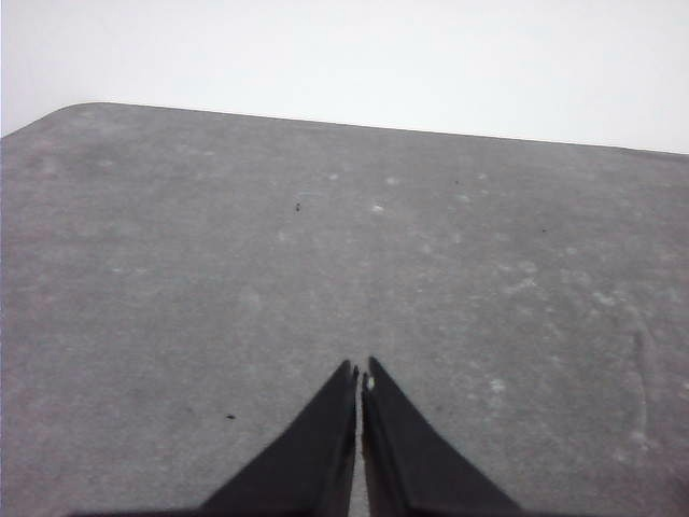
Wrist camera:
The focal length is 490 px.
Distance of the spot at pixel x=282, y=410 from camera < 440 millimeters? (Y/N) Y
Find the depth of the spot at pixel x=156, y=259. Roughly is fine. 37 centimeters
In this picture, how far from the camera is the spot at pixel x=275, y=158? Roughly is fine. 57 centimeters
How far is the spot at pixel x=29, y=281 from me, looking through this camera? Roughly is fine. 34 centimeters
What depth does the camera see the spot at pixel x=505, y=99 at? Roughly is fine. 68 centimeters
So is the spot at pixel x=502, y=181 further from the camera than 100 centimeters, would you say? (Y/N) N
